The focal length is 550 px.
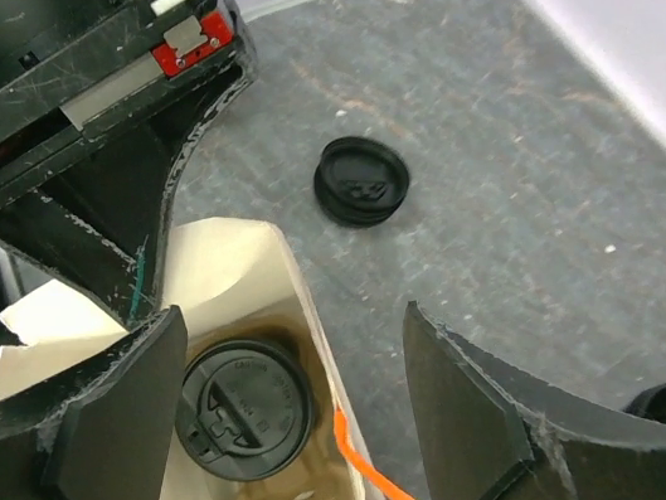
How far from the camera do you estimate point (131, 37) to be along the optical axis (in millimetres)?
131

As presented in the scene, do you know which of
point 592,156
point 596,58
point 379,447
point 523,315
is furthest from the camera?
point 596,58

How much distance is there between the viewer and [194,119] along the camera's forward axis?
0.162 metres

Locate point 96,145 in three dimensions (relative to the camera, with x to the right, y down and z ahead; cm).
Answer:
(-6.7, -3.0, 15.0)

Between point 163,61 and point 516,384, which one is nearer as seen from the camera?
point 516,384

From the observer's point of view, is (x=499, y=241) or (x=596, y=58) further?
(x=596, y=58)

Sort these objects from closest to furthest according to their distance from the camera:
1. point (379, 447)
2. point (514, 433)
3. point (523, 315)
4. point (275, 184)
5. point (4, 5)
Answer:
point (514, 433)
point (4, 5)
point (379, 447)
point (523, 315)
point (275, 184)

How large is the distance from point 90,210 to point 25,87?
5.4 centimetres

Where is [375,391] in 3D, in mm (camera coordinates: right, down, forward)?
(38, 127, 492)

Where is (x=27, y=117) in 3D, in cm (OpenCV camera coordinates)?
(-7.9, -3.4, 13.5)

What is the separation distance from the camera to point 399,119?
639mm

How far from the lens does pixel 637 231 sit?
1.964 feet

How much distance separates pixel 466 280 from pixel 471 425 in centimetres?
47.4

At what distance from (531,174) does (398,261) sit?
194 mm

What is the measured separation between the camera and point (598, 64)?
70.6 centimetres

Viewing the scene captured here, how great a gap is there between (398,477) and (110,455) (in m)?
0.418

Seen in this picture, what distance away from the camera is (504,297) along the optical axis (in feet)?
1.798

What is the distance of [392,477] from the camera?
0.461 m

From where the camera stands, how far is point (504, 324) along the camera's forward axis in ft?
1.755

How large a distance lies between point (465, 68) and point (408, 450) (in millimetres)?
461

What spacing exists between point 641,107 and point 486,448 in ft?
2.352

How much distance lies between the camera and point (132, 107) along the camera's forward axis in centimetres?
14.4
